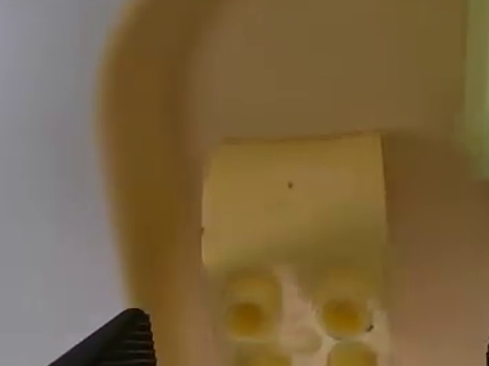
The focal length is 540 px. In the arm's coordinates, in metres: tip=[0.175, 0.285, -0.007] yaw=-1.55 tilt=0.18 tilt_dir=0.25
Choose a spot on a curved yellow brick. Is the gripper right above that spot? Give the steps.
Curved yellow brick: pixel (294, 202)
Where the gripper would land: (323, 335)
Gap right in the image ≈ -0.004 m
Gap up in the image ≈ 0.024 m
Image right, in the arm's axes = (cos(yaw), sin(yaw)) = (cos(-1.55), sin(-1.55)) = (0.021, -1.000)
Image up, in the arm's axes = (-sin(yaw), cos(yaw)) = (1.000, 0.021)
Move = gap right × image right + gap up × image up = -0.004 × (0.021, -1.000) + 0.024 × (1.000, 0.021) = (0.024, 0.005) m
Target = tip + move = (0.175, 0.285) + (0.024, 0.005) = (0.199, 0.290) m
Length of the move = √(0.024² + 0.005²) = 0.025 m
Lined up (within 0.02 m)? 0.025 ≥ 0.02, so no
